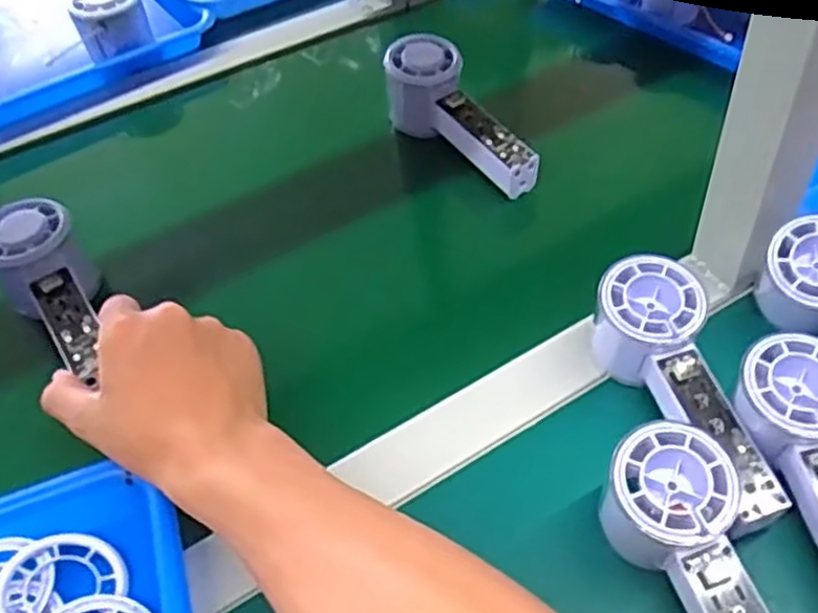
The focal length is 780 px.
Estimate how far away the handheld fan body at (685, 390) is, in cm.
42.2
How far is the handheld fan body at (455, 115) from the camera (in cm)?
58.5
